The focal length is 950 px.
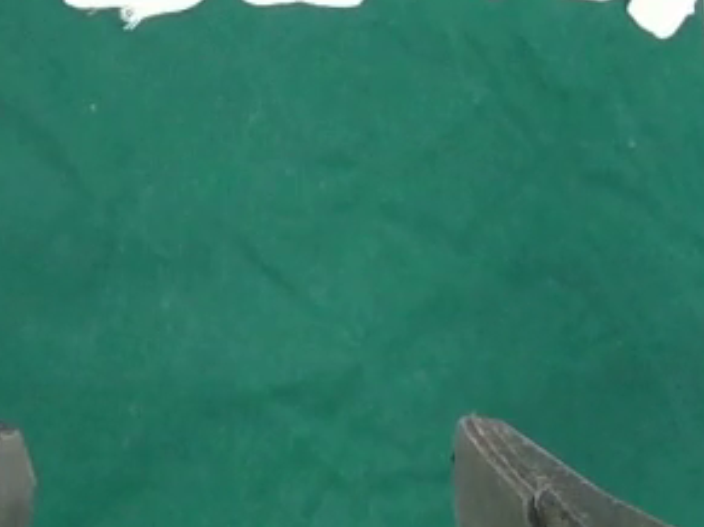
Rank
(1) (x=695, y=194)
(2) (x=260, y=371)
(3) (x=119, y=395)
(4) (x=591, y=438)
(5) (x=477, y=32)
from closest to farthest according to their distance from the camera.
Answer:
(3) (x=119, y=395), (2) (x=260, y=371), (5) (x=477, y=32), (4) (x=591, y=438), (1) (x=695, y=194)

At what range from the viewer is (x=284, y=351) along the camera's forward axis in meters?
0.322

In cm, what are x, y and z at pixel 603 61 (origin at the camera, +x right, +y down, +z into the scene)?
(10.9, -8.8, 42.9)

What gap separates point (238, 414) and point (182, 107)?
10.1cm

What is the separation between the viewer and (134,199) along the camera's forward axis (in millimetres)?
287

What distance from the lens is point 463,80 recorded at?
376mm

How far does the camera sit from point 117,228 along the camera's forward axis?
0.283m

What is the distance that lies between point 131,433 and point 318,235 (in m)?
0.095

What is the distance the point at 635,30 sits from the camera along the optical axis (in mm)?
441

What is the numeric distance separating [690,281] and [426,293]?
0.576ft

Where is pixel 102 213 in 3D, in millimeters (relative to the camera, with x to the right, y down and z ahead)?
(-75, -15, 280)

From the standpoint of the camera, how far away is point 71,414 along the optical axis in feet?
0.897

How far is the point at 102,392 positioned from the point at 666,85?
308 millimetres

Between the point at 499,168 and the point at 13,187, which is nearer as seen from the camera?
the point at 13,187

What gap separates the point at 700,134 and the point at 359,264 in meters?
0.222

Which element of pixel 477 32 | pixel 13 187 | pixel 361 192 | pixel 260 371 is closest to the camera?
pixel 13 187

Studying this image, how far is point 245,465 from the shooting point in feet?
1.027

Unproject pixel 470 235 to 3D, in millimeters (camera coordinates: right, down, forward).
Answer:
(46, -10, 379)

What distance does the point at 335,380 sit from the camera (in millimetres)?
336

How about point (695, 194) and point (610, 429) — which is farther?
point (695, 194)

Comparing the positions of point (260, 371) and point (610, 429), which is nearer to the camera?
point (260, 371)

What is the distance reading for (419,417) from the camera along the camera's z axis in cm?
36.2

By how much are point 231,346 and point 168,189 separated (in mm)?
55
